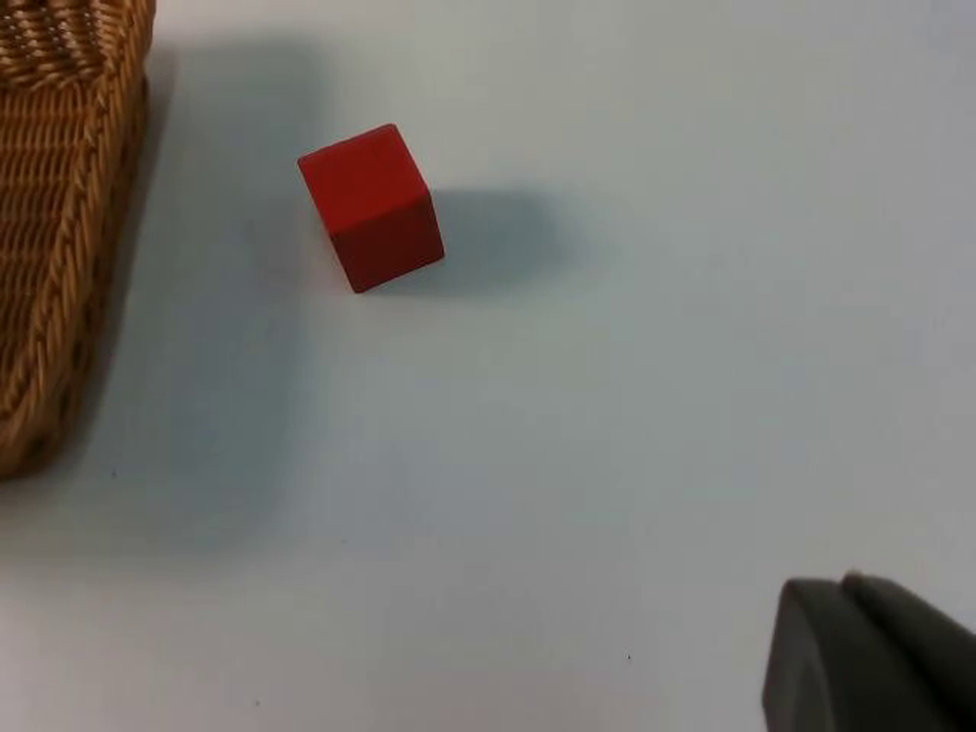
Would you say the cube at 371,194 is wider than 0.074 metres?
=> Nope.
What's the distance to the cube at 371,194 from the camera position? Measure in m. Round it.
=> 0.42 metres.
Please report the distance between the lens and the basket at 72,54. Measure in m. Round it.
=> 0.51 metres.
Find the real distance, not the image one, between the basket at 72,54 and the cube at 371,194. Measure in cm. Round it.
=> 22 centimetres.
